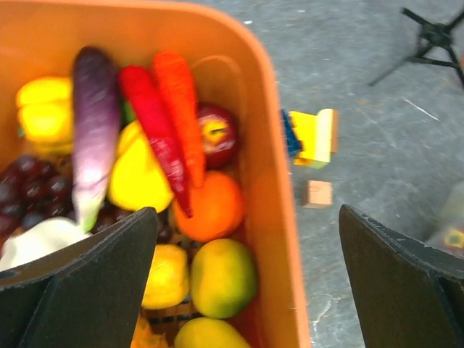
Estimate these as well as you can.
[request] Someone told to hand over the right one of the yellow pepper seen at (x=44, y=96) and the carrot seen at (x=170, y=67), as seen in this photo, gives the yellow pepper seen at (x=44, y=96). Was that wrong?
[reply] yes
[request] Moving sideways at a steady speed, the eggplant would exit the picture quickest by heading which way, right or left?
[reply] left
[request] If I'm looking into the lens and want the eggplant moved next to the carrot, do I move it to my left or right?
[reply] left
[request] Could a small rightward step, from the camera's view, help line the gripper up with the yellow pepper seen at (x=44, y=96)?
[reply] no
